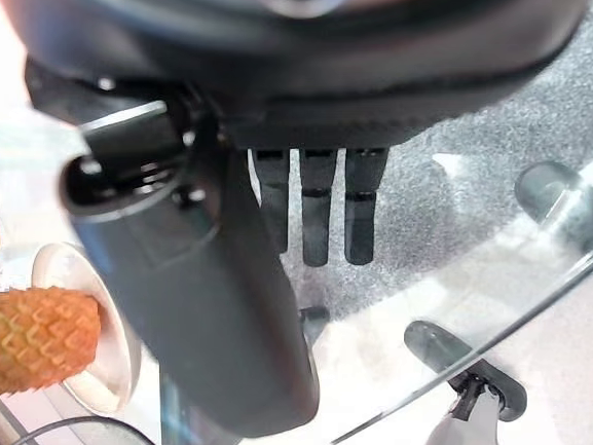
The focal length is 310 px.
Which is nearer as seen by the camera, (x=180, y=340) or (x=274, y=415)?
(x=180, y=340)

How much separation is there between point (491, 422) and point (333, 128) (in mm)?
569

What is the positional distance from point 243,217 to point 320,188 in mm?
81

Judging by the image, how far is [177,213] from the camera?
0.166 feet

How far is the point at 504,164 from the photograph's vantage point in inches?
20.52

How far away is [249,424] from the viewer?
0.297 ft

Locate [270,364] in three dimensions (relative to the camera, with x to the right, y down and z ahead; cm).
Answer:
(-0.7, 3.6, 7.8)

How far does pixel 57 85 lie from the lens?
0.047 m

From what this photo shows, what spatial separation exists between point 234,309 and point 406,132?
5.2 cm

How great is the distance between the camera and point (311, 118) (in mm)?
59

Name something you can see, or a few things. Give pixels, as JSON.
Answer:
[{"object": "plate", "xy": [114, 361]}, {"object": "pineapple", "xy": [28, 338]}]

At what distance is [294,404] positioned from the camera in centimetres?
9.1

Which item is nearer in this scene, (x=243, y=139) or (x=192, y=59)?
(x=192, y=59)

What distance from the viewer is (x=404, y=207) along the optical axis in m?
0.606

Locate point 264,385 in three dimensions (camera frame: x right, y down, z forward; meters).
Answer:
(-0.009, 0.044, 0.081)

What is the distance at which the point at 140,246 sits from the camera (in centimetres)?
5.1

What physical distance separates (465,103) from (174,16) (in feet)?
0.154

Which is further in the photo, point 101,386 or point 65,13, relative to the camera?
point 101,386
